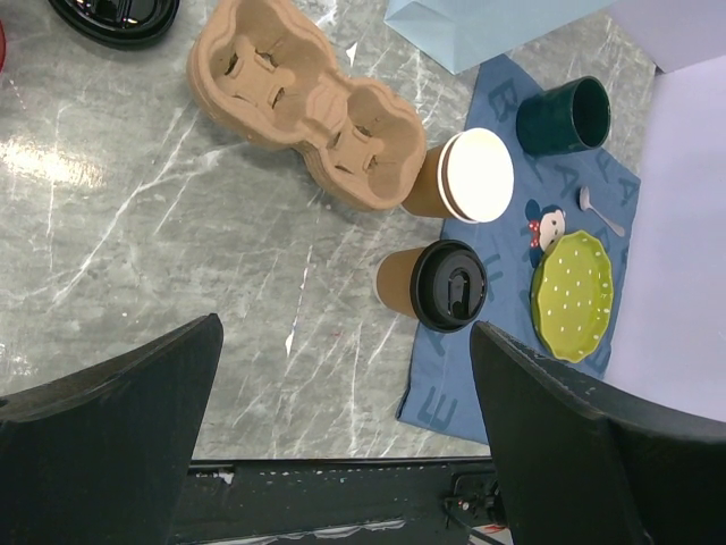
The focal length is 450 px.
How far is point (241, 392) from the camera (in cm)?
41.3
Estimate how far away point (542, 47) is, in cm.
62.4
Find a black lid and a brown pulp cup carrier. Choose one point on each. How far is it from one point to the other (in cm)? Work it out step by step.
Black lid: at (449, 275), depth: about 40.8 cm
Brown pulp cup carrier: at (266, 78), depth: about 38.1 cm
Gap in the image plane: about 23.5 cm
Depth gap = 40.8 - 38.1 = 2.7 cm
Straight-line distance = sqrt(gap in the image plane^2 + depth gap^2) = sqrt(23.5^2 + 2.7^2) = 23.7 cm
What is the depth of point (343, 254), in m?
0.46
